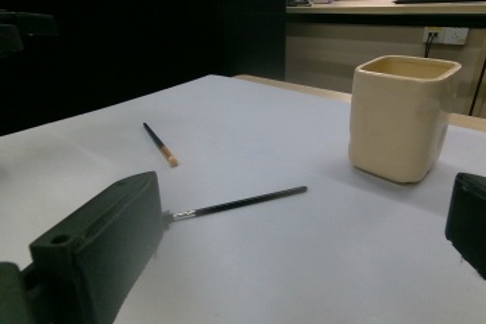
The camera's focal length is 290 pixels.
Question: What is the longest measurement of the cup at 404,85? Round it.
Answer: Approximately 5 in.

